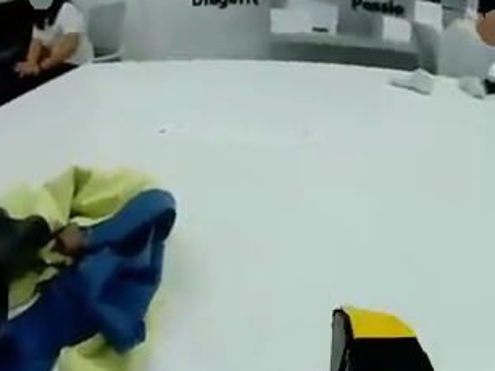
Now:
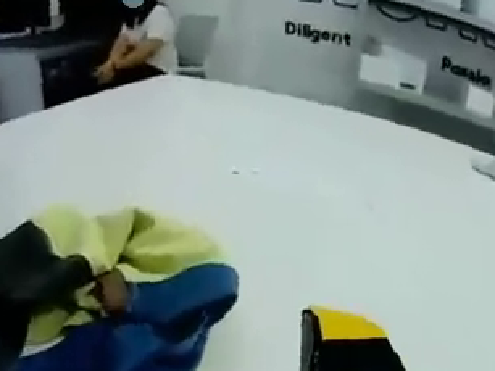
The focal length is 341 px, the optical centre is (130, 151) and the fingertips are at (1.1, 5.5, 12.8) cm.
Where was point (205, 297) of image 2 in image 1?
[148, 215]
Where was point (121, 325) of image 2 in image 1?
[84, 257]
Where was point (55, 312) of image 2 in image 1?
[27, 275]
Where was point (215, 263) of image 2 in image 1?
[150, 190]
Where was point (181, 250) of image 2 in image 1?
[120, 190]
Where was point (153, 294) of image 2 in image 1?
[105, 228]
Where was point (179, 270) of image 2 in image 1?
[122, 205]
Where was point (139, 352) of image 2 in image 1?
[104, 273]
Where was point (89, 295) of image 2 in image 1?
[53, 252]
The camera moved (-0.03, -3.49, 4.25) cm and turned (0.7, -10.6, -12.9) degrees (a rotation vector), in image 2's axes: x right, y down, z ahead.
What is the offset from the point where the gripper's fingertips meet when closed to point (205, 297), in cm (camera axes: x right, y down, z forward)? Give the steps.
Same point in image 1: (148, 215)
Lens distortion: too large to triangulate
Depth by eye ≈ 19.5 cm
Right of the camera ≈ 4.7 cm
Down from the camera ≈ 9.1 cm
Offset = (right, down, depth) − fingertips = (4.7, 9.1, 19.5) − (1.1, 5.5, 12.8) = (3.6, 3.6, 6.7) cm
Between the fingers? no
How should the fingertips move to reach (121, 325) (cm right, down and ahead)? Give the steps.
Same point in image 1: (84, 257)
Lens distortion: too large to triangulate
Depth by eye ≈ 19.7 cm
Right of the camera ≈ -0.6 cm
Down from the camera ≈ 11.1 cm
Offset = (right, down, depth) − fingertips = (-0.6, 11.1, 19.7) − (1.1, 5.5, 12.8) = (-1.7, 5.6, 6.9) cm
Between the fingers? no
